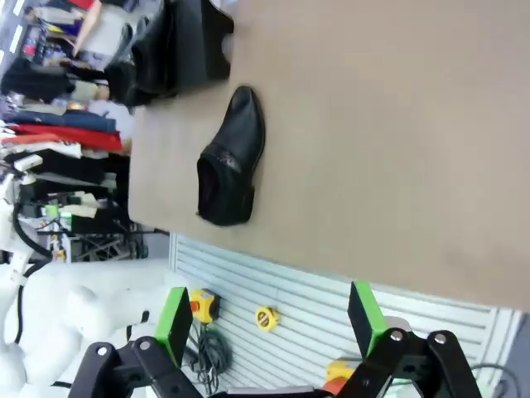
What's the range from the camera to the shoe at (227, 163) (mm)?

Looks like 527 mm.

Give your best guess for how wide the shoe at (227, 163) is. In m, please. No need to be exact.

It's about 0.10 m across.

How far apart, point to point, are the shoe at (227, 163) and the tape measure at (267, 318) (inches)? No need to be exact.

It comes to 16 in.

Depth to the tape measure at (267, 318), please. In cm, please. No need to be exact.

The tape measure at (267, 318) sits about 71 cm away.

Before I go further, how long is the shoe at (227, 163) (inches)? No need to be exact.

My estimate is 11 in.

